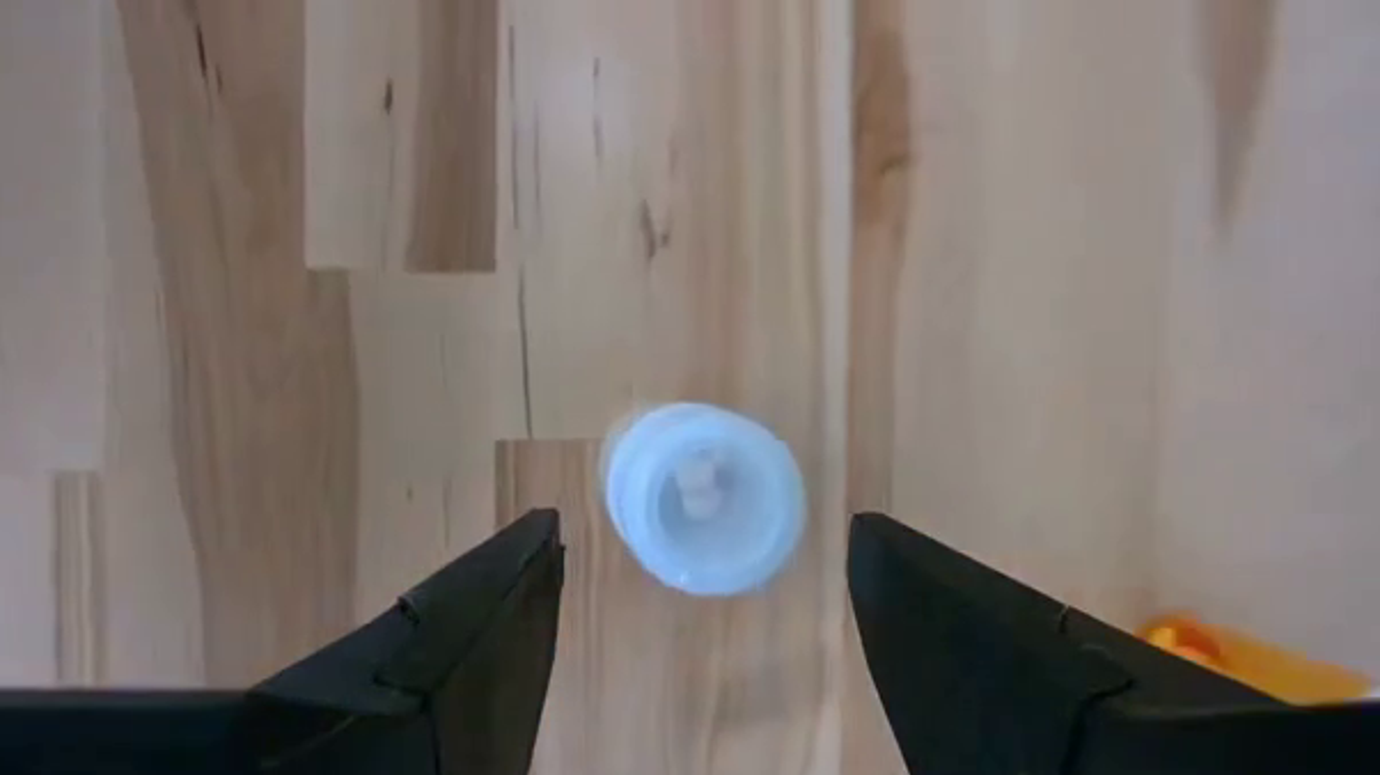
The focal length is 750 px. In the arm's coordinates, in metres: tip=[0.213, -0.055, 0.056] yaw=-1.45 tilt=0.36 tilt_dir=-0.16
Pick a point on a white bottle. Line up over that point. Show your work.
White bottle: at (700, 471)
Going straight down, the gripper lands at: (662, 495)
Offset right in the picture ≈ 0.010 m
Offset up in the picture ≈ 0.006 m
Picture right, in the arm's axes = (cos(yaw), sin(yaw)) = (cos(-1.45), sin(-1.45)) = (0.121, -0.993)
Picture up, in the arm's axes = (-sin(yaw), cos(yaw)) = (0.993, 0.121)
Move = offset right · picture right + offset up · picture up = 0.010 · (0.121, -0.993) + 0.006 · (0.993, 0.121) = (0.007, -0.009) m
New position = tip + move = (0.213, -0.055) + (0.007, -0.009) = (0.220, -0.064) m
Length of the move = √(0.007² + (-0.009)²) = 0.011 m
Lined up before the move (within 0.02 m)? 0.011 < 0.02, so yes
